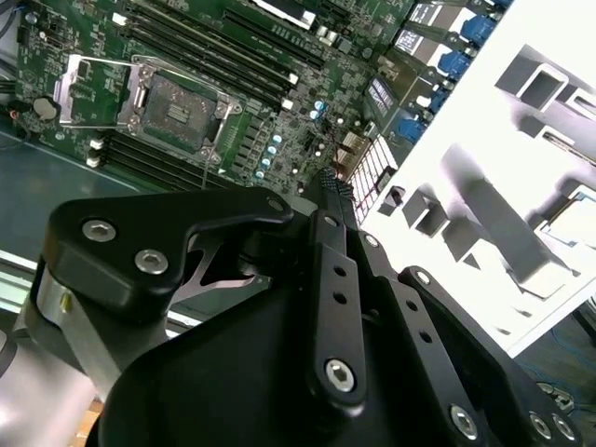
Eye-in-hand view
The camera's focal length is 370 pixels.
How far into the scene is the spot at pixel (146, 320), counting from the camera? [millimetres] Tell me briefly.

From where the picture was taken, the spot at pixel (146, 320) is about 73mm away.

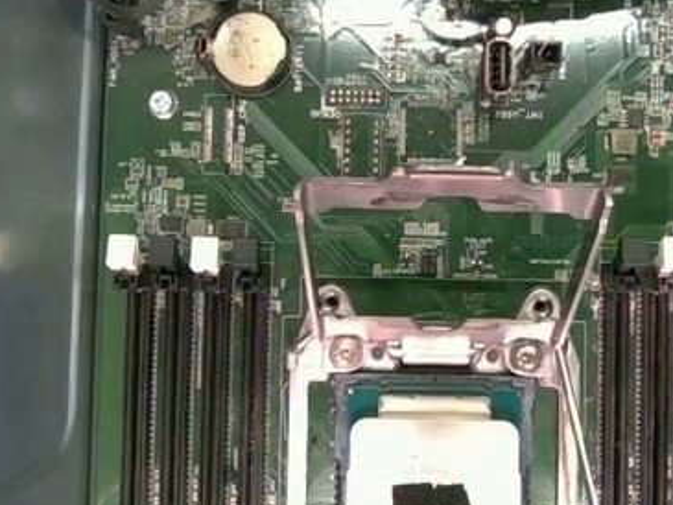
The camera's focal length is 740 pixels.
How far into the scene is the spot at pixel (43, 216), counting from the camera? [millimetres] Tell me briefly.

From where the picture was taken, the spot at pixel (43, 216) is about 176mm away.

